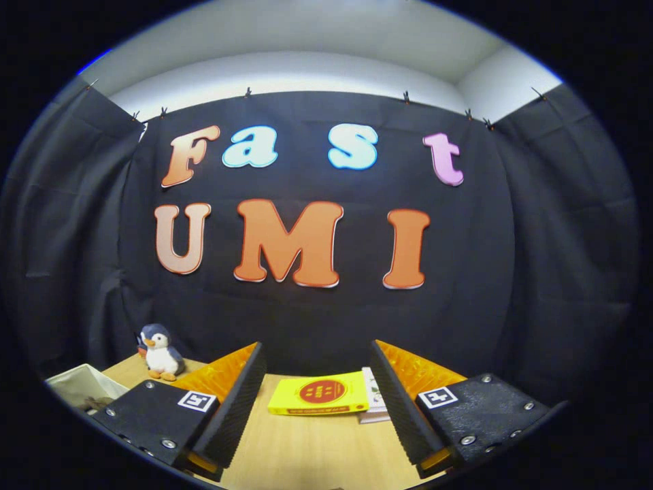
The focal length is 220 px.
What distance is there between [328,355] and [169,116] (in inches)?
70.87

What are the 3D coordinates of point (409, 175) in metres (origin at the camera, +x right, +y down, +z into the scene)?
(0.354, -0.341, 0.861)

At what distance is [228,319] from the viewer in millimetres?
760

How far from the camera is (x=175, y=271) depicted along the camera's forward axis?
81.4 centimetres

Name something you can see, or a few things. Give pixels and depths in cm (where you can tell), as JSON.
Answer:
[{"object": "yellow book", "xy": [318, 395], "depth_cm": 46.6}, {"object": "pale open container", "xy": [81, 384]}, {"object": "white booklet", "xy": [373, 395], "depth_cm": 45.4}, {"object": "black cloth wall", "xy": [311, 320], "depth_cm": 74.9}, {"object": "small plush penguin", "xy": [160, 354], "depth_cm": 49.0}]

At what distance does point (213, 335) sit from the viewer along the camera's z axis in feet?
2.471

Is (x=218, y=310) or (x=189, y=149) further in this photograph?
(x=189, y=149)

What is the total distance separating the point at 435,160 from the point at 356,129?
0.400 meters

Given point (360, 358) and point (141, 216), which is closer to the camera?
point (360, 358)

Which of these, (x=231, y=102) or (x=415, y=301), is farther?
(x=231, y=102)

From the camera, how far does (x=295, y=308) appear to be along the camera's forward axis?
0.759m

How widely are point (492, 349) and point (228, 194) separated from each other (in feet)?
4.823

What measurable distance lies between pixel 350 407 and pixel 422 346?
468mm

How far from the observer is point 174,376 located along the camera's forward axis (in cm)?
49.6

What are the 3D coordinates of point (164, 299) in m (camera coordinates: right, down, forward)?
(-0.757, 0.286, 0.814)

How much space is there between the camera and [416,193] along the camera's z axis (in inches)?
33.49

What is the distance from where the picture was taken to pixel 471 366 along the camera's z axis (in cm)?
73.0

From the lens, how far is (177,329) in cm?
78.4
